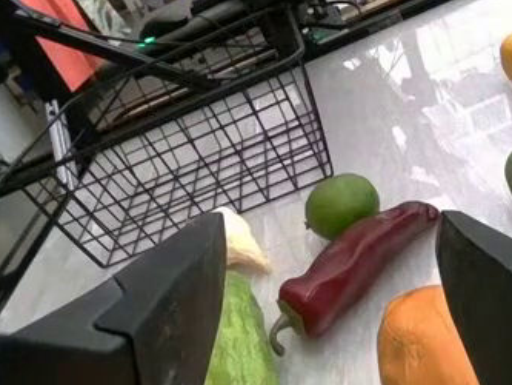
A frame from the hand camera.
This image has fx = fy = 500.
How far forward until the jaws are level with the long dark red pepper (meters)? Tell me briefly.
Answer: Roughly 0.147 meters.
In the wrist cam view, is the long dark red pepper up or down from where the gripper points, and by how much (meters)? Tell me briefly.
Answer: 0.123 meters down relative to the gripper axis.
